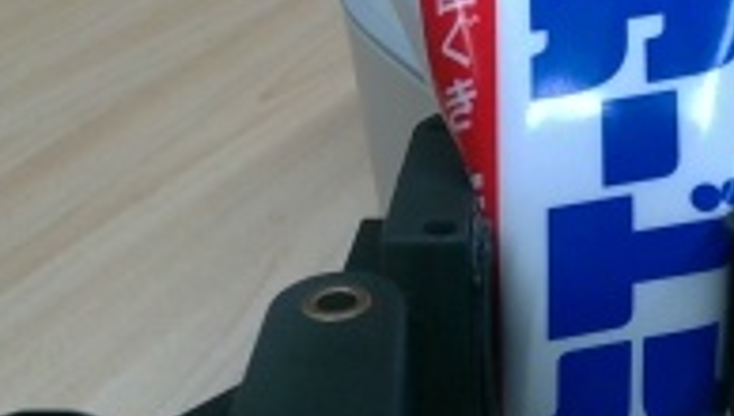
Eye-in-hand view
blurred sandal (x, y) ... blurred sandal not found
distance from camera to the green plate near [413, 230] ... not visible
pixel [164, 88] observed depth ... 36 cm
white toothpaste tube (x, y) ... [618, 111]
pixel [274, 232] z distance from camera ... 31 cm
